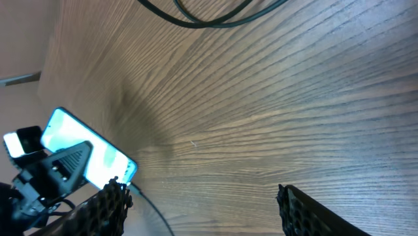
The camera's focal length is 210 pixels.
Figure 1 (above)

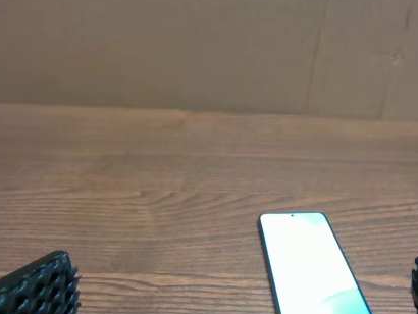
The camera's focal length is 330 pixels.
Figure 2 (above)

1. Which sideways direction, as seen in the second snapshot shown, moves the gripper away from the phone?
left
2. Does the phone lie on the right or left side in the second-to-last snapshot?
left
